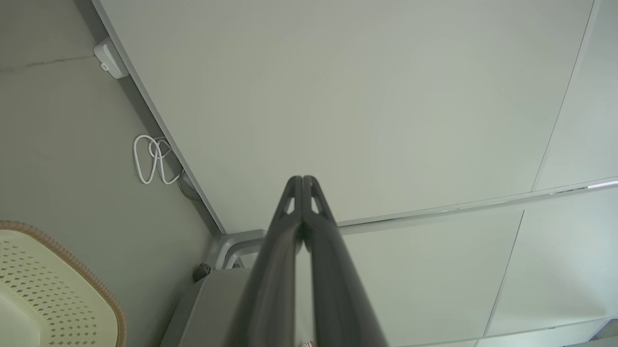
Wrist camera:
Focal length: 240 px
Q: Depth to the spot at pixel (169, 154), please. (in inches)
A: 32.6 inches
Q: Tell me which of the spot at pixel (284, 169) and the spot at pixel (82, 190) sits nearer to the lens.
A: the spot at pixel (82, 190)
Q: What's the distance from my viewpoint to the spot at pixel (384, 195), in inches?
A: 33.6 inches
